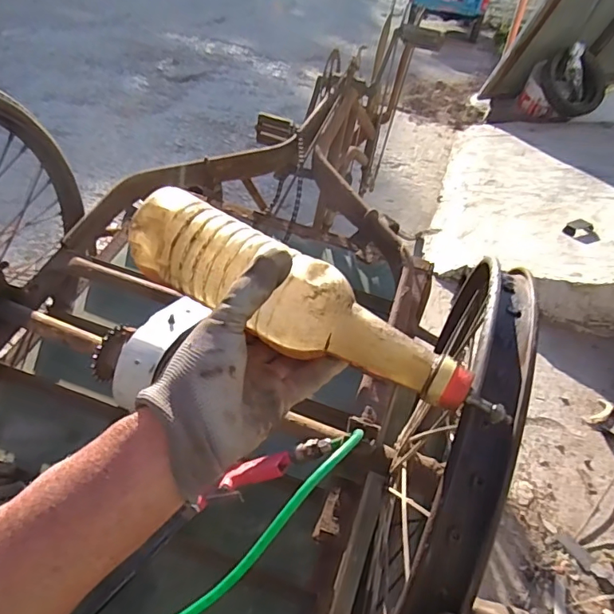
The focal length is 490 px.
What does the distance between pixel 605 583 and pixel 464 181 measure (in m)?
1.962

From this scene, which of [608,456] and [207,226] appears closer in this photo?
[207,226]

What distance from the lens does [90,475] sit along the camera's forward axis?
280 millimetres

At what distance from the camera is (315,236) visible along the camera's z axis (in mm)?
987

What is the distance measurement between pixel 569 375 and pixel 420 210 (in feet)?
3.463

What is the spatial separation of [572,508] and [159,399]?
3.430 feet

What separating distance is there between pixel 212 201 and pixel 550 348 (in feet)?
3.561

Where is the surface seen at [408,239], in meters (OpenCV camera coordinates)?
(0.399, -0.265, 1.913)

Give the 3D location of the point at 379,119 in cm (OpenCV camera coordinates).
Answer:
(25.7, -66.8, 173.3)

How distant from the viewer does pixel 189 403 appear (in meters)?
0.293

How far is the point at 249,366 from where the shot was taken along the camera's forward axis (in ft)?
1.196

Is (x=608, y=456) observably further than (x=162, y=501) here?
Yes

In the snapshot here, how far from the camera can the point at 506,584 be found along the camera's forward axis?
890 mm

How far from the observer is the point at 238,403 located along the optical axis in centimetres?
31.2

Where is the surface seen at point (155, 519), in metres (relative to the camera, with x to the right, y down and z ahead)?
(-0.091, 0.128, 0.293)

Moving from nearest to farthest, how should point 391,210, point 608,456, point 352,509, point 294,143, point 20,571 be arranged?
point 20,571 → point 352,509 → point 294,143 → point 608,456 → point 391,210

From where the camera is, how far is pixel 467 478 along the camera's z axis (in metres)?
0.326

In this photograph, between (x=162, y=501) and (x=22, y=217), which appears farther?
(x=22, y=217)

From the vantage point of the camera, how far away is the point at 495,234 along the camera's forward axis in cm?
187.8

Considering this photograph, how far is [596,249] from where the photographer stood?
5.651 ft

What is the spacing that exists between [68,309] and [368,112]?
1.285m

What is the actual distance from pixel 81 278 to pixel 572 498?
3.619 feet

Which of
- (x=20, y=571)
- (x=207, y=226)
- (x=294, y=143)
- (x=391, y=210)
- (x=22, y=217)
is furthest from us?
(x=391, y=210)
